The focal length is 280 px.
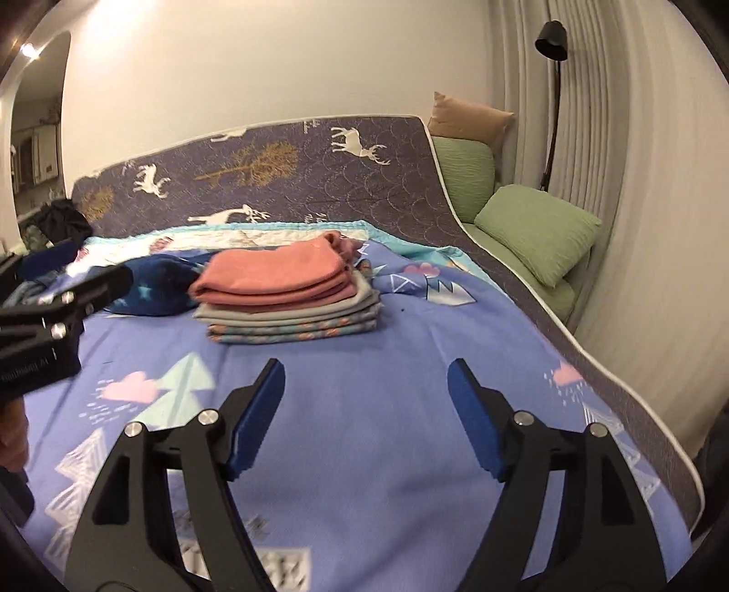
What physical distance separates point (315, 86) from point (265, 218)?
0.738 meters

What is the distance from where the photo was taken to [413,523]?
14.5cm

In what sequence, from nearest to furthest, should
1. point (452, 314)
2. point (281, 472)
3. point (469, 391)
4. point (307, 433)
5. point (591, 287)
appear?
point (469, 391)
point (281, 472)
point (307, 433)
point (452, 314)
point (591, 287)

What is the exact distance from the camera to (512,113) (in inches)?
40.61

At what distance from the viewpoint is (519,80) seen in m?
0.927

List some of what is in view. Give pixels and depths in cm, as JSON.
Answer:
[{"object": "navy garment", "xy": [154, 283], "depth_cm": 33.0}]

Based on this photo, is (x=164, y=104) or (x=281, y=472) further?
(x=164, y=104)

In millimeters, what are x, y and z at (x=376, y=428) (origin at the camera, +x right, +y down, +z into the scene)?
(10, 121, 224)

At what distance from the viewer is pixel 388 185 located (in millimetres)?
1033

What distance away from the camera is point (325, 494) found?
16.5 cm

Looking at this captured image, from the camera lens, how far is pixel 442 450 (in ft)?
0.683

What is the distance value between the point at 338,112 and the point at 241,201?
63.1 centimetres

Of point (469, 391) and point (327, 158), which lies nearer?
point (469, 391)

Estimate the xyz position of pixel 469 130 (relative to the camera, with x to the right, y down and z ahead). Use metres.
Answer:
(0.491, -0.746, 1.101)

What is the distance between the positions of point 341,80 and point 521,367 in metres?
1.343

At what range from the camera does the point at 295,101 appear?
1065 millimetres

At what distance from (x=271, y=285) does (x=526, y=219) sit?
909 mm

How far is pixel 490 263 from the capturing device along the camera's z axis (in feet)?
2.391
